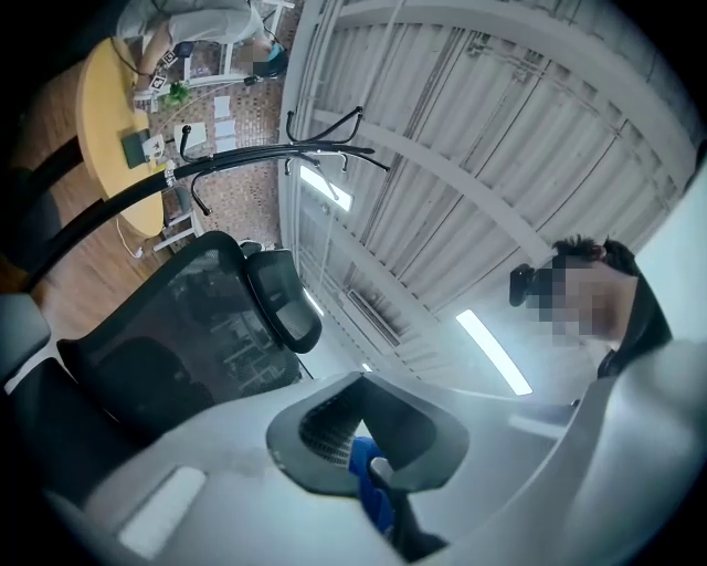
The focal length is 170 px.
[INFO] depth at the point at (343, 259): 301 cm
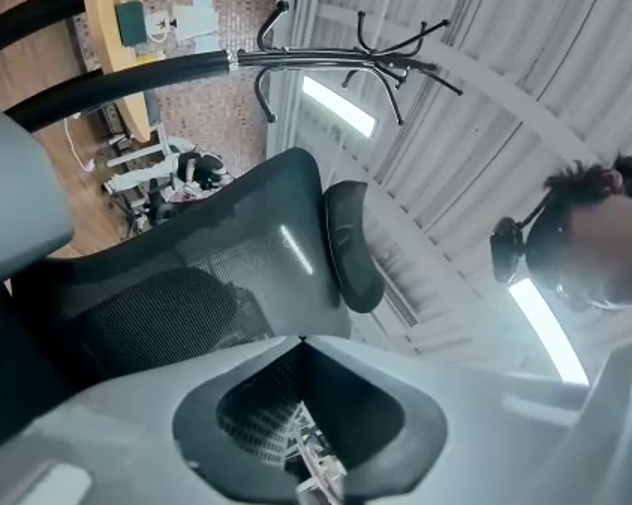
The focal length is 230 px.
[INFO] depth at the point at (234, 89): 227 cm
